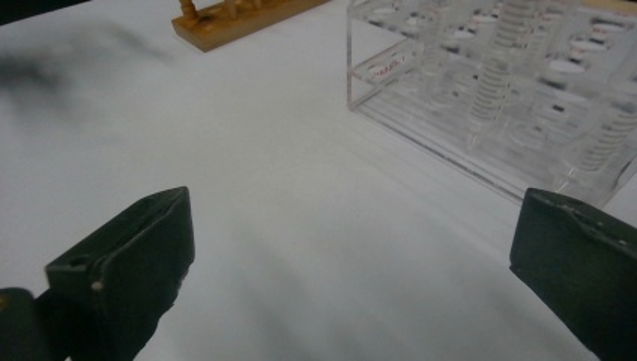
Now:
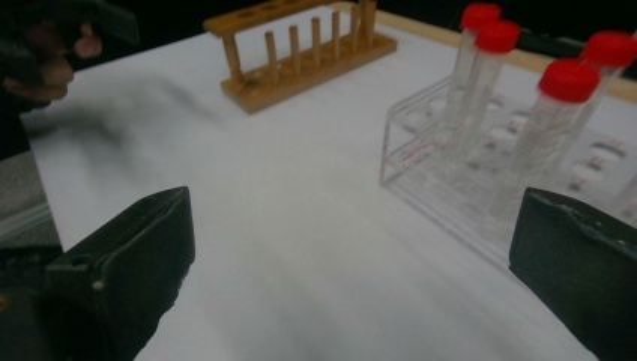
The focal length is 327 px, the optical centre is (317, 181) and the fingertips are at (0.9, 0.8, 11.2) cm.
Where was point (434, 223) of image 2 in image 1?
[413, 142]
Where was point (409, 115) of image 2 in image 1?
[375, 9]
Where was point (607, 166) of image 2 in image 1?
[612, 38]
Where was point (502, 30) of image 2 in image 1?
out of view
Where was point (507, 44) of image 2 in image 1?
out of view
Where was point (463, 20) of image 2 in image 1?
out of view
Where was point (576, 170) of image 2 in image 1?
[576, 44]
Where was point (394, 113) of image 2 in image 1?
[355, 8]
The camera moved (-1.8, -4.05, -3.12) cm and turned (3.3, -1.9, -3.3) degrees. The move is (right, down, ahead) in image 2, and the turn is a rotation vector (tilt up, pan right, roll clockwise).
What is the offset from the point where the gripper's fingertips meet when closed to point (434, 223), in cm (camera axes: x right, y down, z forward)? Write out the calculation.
Same point in image 1: (413, 142)
Lens distortion: small
Corrected for the turn = (413, 142) rotated by (-3.3, 1.9, 3.3) degrees = (426, 167)
Disparity in y = 167 - 223 = -56 px
Pixels from centre = 167 - 181 = -14 px
Depth = (focal length × move down - pixels from centre × move ahead) / disparity = (327 × (-4.05) - (-14) × (-3.12)) / (-56) = (-1324.35 - 43.68) / (-56) = -1368.03 / (-56) = 24.4 cm
Right of the camera = (x - centre x) × depth / focal length = (434 - 317) × 24.4 / 327 = 8.7 cm
Down from the camera = (y - centre y) × depth / focal length = (223 - 181) × 24.4 / 327 = 3.1 cm
Offset = (right, down, depth) - fingertips = (8.7, 3.1, 24.4) - (0.9, 0.8, 11.2) = (7.8, 2.3, 13.2) cm
Would the fingertips close on that exact spot? no
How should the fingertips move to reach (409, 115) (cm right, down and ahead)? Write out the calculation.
Same point in image 1: (375, 9)
Lens distortion: small
Corrected for the turn = (375, 9) rotated by (-3.3, 1.9, 3.3) degrees = (394, 35)
Disparity in y = 35 - 115 = -80 px
Pixels from centre = 35 - 181 = -146 px
Depth = (focal length × move down - pixels from centre × move ahead) / disparity = (327 × (-4.05) - (-146) × (-3.12)) / (-80) = (-1324.35 - 455.52) / (-80) = -1779.87 / (-80) = 22.2 cm
Right of the camera = (x - centre x) × depth / focal length = (409 - 317) × 22.2 / 327 = 6.2 cm
Down from the camera = (y - centre y) × depth / focal length = (115 - 181) × 22.2 / 327 = -4.5 cm
Offset = (right, down, depth) - fingertips = (6.2, -4.5, 22.2) - (0.9, 0.8, 11.2) = (5.3, -5.3, 11.0) cm
Would the fingertips close on that exact spot? no
